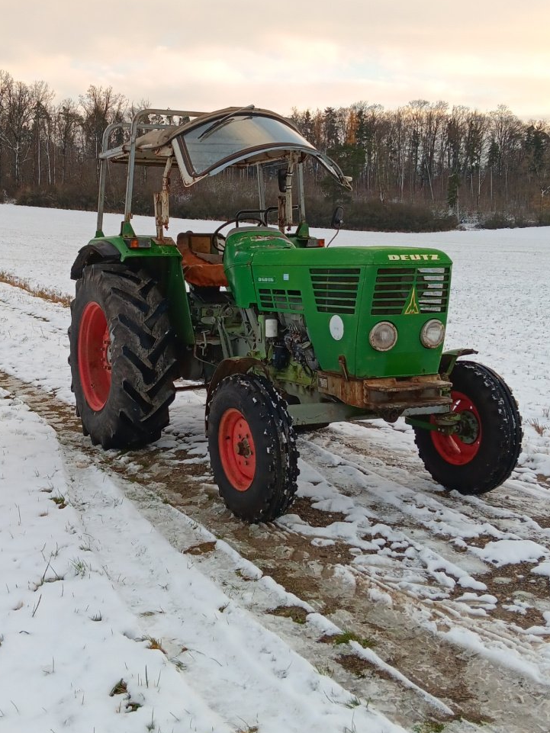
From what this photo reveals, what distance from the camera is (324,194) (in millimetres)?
5701

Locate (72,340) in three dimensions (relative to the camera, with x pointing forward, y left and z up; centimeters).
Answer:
(613, 171, 22)

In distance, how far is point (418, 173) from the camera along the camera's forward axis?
75.1 m

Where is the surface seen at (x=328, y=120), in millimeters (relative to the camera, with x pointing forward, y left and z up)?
(56149, -4167, 19060)

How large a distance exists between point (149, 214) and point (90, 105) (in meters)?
66.3

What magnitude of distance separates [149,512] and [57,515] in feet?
1.75

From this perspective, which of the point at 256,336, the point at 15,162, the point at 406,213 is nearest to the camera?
the point at 256,336

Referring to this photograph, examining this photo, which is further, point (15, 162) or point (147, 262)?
point (15, 162)

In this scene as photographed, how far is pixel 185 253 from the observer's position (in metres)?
5.78

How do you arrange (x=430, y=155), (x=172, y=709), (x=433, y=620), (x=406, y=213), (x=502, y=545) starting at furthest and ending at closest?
(x=430, y=155), (x=406, y=213), (x=502, y=545), (x=433, y=620), (x=172, y=709)

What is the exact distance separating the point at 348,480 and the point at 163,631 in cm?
212

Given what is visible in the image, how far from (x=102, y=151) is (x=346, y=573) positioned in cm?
408

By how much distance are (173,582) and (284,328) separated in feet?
5.79

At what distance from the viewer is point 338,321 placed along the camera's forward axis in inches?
166

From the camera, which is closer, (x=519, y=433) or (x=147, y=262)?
(x=519, y=433)

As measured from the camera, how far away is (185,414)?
670 cm

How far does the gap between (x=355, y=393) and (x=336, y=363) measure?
26 cm

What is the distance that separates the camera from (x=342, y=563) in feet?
12.7

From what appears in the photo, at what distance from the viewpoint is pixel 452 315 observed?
1422cm

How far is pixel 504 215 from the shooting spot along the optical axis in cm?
5843

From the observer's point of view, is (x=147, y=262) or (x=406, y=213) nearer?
(x=147, y=262)

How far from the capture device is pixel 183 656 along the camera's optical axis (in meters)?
3.03

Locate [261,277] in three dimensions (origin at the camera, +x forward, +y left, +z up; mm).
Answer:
(4756, 90, 581)
